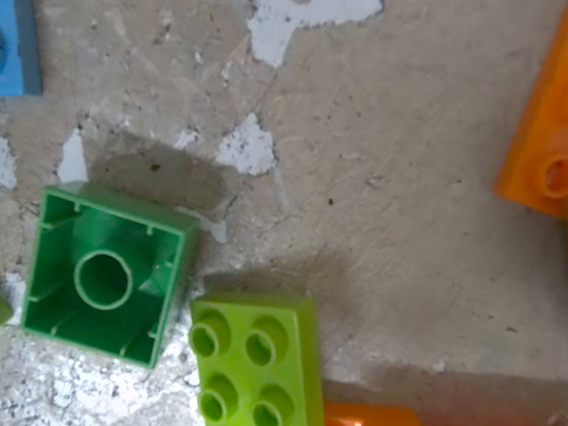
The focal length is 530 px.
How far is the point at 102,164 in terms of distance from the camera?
0.445 feet

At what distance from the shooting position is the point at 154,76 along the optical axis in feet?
0.436

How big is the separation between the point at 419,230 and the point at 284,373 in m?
0.049

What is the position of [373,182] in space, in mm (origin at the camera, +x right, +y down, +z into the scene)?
(23, -6, 135)

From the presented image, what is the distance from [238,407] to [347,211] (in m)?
0.054

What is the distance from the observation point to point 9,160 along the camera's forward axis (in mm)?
136

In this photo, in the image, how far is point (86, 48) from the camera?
13.2 cm

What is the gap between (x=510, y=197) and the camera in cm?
12.7

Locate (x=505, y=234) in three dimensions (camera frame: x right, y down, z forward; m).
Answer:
(0.057, 0.006, 0.137)

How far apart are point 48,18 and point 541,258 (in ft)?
0.442

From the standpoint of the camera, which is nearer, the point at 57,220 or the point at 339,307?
the point at 57,220

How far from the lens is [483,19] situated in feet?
0.429

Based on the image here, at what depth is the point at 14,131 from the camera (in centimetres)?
13.5

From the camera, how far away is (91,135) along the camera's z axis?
13.5cm

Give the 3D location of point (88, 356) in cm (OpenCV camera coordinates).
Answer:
(-5.4, 3.7, 14.2)

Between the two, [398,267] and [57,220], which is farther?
[398,267]

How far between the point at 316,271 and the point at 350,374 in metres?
0.029

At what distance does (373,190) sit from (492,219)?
0.103 ft

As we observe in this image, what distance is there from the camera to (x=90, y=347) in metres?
0.117

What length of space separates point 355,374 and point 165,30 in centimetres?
9.5
